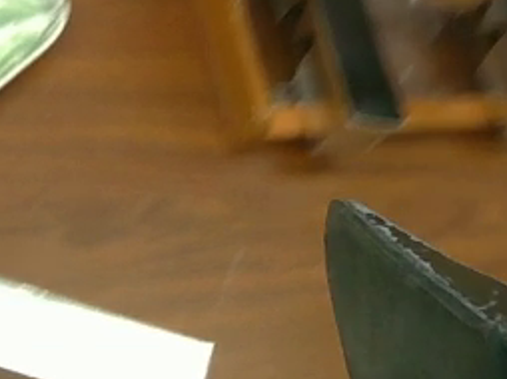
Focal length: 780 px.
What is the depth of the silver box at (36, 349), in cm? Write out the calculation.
Physical size ≈ 4.0 cm
Endpoints: (27, 378), (53, 296)
Size in pixels = √((53 - 27)² + (378 - 296)²) = 86 px
Distance from the camera = focal length × physical size / size in pixels = 780 × 4.0 / 86 = 36.3 cm
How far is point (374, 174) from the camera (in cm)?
53.6
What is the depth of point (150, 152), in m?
0.494
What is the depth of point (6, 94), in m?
0.484
